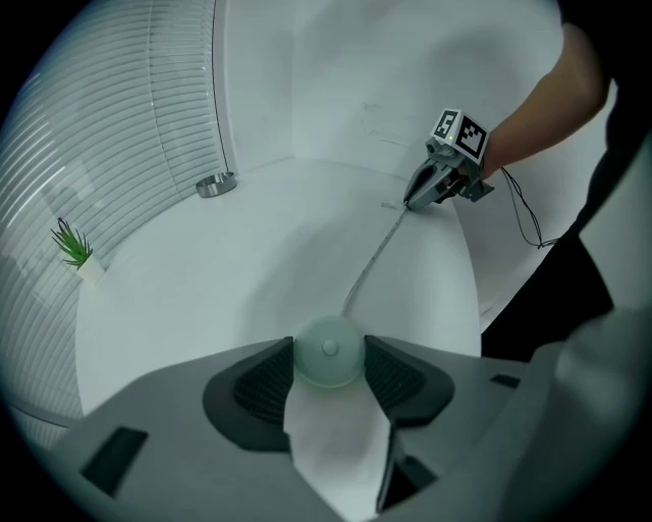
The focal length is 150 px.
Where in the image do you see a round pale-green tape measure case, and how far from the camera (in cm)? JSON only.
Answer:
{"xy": [329, 343], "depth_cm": 9.8}

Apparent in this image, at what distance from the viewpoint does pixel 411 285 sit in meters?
0.161

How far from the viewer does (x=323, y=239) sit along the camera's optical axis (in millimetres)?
212

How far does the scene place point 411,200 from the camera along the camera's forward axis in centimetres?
26.6

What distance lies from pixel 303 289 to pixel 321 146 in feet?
1.973

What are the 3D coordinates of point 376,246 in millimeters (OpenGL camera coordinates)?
(68, 21, -205)

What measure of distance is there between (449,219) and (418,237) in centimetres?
14.4

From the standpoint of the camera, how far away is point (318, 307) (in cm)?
14.2

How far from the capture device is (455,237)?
9.25 inches

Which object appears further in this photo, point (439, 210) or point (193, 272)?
point (439, 210)

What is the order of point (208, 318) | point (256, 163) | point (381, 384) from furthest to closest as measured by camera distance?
1. point (256, 163)
2. point (208, 318)
3. point (381, 384)

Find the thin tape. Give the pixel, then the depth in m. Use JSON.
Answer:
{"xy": [369, 265], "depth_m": 0.181}

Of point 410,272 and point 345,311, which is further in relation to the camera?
point 410,272

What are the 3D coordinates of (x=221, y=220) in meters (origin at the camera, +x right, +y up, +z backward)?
(-0.191, 0.073, -0.242)

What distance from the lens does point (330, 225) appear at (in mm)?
235

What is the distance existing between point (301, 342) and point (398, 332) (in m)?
0.087

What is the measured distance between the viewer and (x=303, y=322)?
13.1 centimetres

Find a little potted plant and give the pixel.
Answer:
[72,245]

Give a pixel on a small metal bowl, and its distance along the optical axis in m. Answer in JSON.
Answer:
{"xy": [216, 186], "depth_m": 0.299}

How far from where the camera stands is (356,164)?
1.669 ft

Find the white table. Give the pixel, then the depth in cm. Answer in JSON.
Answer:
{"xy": [255, 266], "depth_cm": 17.4}

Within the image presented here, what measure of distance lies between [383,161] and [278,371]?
0.596 metres
